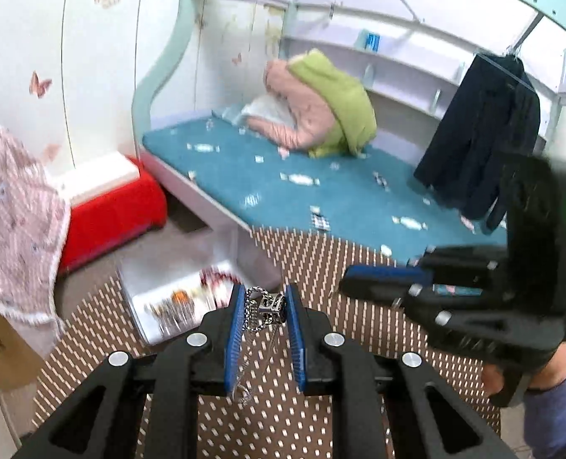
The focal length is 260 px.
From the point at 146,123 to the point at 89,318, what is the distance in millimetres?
1314

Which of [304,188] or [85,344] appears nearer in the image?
[85,344]

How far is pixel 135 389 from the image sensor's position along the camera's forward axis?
0.191 ft

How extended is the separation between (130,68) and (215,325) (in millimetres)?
1426

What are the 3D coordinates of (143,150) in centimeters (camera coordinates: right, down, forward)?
(-74.7, -42.9, 120.3)

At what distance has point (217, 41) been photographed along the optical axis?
123.5 centimetres

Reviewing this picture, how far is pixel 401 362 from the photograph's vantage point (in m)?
0.069

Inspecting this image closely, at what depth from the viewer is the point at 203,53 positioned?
1.219m

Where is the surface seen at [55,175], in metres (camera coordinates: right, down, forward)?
(-1.153, -0.274, 0.908)

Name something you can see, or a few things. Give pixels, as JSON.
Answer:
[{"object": "silver chain necklace", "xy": [260, 316]}, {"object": "tin", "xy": [129, 286]}]

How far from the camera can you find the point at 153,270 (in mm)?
245

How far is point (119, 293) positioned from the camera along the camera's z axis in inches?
10.17

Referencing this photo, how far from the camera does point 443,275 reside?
15.6 cm

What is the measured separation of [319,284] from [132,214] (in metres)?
1.093

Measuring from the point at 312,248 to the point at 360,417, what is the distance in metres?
0.330

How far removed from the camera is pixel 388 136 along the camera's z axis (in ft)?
4.980

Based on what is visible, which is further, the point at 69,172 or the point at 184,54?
the point at 184,54

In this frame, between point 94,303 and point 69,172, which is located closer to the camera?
point 94,303
